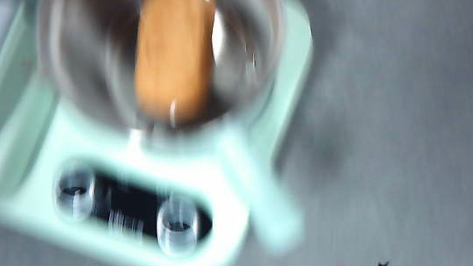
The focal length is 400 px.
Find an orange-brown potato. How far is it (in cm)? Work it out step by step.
Pixel: (174, 48)
Opposite edges: (136, 49), (213, 54)
Size in pixels = sqrt((213 - 136)^2 + (54 - 49)^2) = 77 px
Real size ≈ 5.0 cm
Distance from the camera = focal length * real size / size in pixels = 400 * 5.0 / 77 = 26.0 cm
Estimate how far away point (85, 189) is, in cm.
30.9
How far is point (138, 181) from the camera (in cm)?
32.3
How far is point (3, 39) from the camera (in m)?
0.27
